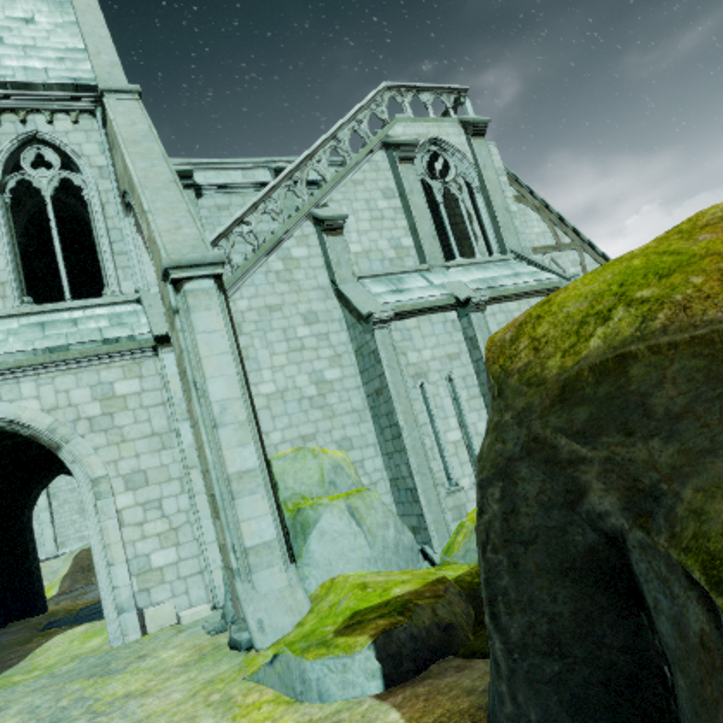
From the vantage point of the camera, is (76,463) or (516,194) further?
(516,194)

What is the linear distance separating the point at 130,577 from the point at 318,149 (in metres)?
12.7

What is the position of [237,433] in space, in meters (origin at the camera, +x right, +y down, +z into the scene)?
(-1.86, 1.09, 8.25)

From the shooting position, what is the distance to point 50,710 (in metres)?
7.40

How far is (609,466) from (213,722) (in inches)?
190

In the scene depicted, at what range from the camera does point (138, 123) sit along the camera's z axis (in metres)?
12.1

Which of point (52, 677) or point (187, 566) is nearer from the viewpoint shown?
point (52, 677)

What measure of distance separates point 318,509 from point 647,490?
6.77m

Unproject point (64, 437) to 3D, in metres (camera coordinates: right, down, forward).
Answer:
(-5.96, 1.53, 11.07)

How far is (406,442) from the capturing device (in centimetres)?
1375

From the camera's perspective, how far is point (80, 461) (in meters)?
11.0

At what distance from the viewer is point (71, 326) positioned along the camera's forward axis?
11.9 metres

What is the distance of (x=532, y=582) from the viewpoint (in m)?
3.37

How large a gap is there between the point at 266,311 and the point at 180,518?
5922mm

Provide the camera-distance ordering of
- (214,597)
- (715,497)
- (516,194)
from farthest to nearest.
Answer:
(516,194)
(214,597)
(715,497)

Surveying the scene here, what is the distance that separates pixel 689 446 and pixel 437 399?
1243 centimetres

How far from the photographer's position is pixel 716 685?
2070 millimetres

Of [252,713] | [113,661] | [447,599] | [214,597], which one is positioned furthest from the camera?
[214,597]

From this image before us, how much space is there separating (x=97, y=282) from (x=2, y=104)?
10238mm

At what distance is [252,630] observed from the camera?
7369 mm

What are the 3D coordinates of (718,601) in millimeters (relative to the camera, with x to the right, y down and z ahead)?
(1376, 926, 2101)

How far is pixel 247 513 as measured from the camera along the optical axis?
7995 millimetres

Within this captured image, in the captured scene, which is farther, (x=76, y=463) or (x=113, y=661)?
(x=76, y=463)
